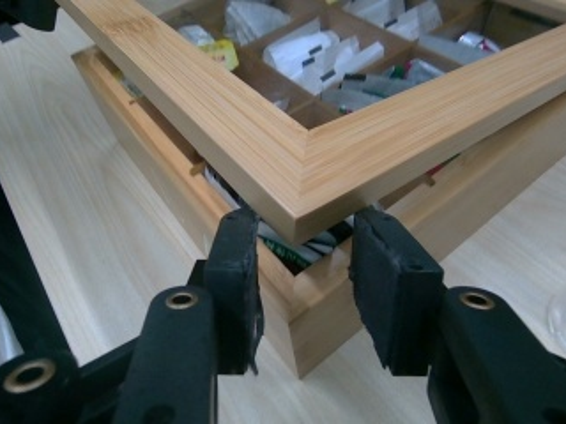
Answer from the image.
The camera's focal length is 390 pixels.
depth to the spot at pixel x=349, y=306: 0.15 metres.
depth to the spot at pixel x=448, y=145: 0.11 metres.
depth to the spot at pixel x=236, y=166: 0.10 metres.
depth to the spot at pixel x=481, y=212: 0.20 metres.
depth to the spot at pixel x=384, y=329: 0.08 metres.
depth to the spot at pixel x=229, y=25: 0.25 metres.
